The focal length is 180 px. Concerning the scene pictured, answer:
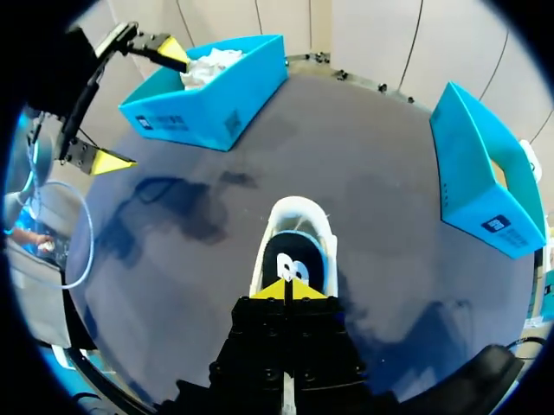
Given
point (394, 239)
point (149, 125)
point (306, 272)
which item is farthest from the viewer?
point (149, 125)

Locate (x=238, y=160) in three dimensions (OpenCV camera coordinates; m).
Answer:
(-0.091, -0.093, 0.308)

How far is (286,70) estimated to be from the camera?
15.07 inches

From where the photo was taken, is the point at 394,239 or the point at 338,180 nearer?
the point at 394,239

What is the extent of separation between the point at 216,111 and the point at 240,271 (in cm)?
24.4

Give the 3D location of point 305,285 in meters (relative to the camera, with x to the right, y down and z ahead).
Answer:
(0.009, 0.042, 0.098)

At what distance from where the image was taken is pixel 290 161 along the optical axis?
0.298m

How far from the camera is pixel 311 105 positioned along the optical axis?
351 mm

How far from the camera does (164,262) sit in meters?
0.249

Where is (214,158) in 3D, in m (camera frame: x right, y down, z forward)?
(-0.143, -0.102, 0.315)

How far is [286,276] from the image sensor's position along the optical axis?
0.145 metres

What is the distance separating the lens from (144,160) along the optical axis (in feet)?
1.128

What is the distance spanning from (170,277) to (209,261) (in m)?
0.083

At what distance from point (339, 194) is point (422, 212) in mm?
153

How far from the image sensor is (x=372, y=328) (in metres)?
0.195

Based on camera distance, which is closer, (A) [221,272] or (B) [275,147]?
(A) [221,272]

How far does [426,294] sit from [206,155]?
46.0cm

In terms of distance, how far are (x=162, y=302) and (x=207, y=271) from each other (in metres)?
0.112

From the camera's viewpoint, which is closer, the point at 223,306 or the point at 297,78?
the point at 223,306

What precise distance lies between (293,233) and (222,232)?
0.532ft

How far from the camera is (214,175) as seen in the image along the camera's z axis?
30.1 cm

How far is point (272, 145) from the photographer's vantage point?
1.029ft

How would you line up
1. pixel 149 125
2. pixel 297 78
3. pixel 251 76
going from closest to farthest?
pixel 251 76, pixel 149 125, pixel 297 78
